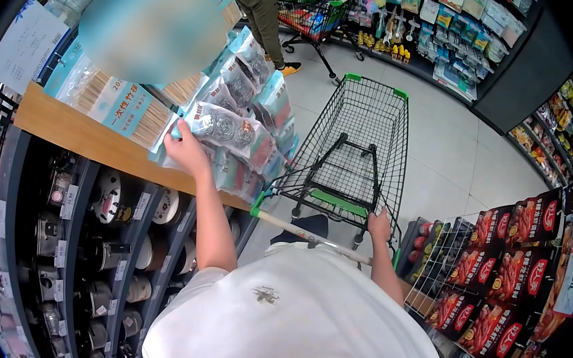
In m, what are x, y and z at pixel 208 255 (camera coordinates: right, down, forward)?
(-0.165, 0.163, 0.404)

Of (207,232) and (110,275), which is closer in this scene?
(207,232)

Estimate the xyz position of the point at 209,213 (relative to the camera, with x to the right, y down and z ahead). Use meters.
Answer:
(-0.161, 0.071, 0.415)

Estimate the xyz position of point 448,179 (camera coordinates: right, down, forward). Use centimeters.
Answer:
(138.0, -0.9, 139.0)

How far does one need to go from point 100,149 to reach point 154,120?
0.562ft

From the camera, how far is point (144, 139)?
0.337 m

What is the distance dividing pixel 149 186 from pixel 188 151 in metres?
0.310

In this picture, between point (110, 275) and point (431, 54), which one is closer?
point (110, 275)

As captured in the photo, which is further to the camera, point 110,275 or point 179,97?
point 110,275

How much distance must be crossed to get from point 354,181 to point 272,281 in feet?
3.269

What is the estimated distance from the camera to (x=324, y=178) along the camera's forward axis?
3.960 feet

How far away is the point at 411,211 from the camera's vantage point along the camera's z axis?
1409mm

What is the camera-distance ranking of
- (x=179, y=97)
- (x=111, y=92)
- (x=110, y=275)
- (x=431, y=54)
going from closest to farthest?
(x=111, y=92)
(x=179, y=97)
(x=110, y=275)
(x=431, y=54)

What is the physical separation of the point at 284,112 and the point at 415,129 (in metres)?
1.285

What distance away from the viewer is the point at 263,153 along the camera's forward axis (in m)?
0.850

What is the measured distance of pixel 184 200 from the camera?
2.562ft

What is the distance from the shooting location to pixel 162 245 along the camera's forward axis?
0.766 meters

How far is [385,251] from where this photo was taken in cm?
54.3

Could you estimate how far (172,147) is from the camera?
1.266 feet

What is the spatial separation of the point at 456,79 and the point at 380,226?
201.9 centimetres

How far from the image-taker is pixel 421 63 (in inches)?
60.46

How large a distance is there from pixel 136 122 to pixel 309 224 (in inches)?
31.83

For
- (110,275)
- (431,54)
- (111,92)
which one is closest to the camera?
(111,92)
